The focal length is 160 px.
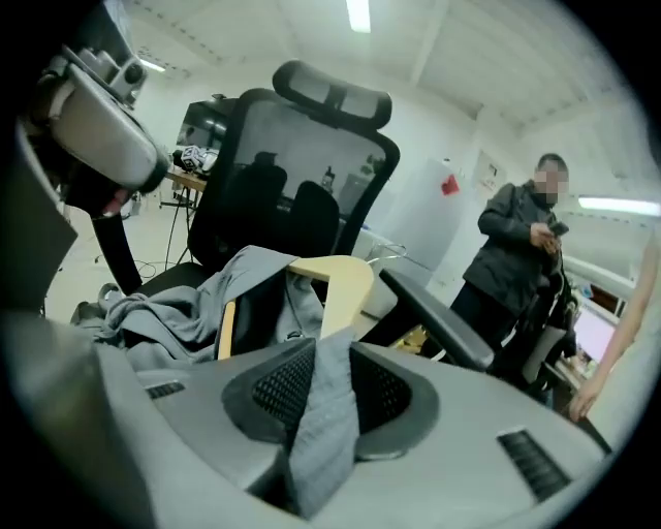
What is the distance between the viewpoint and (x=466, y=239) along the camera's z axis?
4.132ft

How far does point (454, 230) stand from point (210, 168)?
1.548 metres

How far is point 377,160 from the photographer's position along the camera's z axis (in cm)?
35.8

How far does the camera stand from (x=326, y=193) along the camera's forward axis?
0.364m

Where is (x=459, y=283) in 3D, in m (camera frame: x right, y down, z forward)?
(1.350, 0.225, 1.377)

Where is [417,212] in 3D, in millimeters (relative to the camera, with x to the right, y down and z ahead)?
(635, -369, 1037)

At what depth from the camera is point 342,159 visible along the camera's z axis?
0.346 m

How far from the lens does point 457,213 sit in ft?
3.192

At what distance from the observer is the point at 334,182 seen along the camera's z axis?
14.14 inches

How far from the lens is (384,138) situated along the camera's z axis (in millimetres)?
342

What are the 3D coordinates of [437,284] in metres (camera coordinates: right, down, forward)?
(1.088, 0.229, 1.419)

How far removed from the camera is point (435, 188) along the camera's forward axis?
0.962 meters

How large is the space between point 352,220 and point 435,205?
0.987m

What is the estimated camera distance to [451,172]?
90.0 centimetres

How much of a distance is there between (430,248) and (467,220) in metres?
0.650
